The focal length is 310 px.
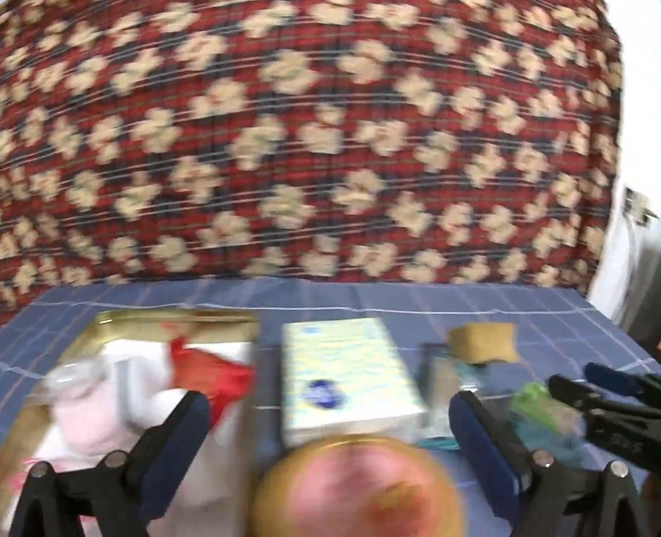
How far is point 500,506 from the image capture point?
57 mm

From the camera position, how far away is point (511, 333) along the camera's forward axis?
10.85 inches

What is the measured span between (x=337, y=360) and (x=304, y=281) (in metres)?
0.276

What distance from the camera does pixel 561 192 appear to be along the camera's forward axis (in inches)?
19.75

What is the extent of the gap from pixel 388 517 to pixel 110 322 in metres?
0.332

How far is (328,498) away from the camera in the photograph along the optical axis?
12.4 cm

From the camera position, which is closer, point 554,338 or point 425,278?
point 554,338

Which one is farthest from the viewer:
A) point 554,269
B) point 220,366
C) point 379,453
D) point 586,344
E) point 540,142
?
point 554,269

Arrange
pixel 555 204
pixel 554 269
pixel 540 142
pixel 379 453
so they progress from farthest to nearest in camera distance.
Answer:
pixel 554 269 → pixel 555 204 → pixel 540 142 → pixel 379 453

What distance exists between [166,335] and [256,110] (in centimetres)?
31.8

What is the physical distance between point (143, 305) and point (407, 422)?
1.313ft

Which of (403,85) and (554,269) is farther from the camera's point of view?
(554,269)

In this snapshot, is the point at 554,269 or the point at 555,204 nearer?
the point at 555,204

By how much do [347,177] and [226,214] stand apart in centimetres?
19.0

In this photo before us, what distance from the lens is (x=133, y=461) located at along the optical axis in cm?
6.1

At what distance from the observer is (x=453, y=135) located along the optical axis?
1.470ft

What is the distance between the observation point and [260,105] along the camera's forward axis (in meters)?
0.385

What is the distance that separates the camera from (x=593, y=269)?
54.0 centimetres

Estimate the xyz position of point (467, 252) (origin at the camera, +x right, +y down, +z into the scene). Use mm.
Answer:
(254, -35, 536)

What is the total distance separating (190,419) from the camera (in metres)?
0.089

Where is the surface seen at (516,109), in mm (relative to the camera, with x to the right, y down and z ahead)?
(336, -305, 439)

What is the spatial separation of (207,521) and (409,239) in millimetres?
484

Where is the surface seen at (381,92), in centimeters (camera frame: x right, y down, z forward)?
(7.5, -26.5, 40.4)
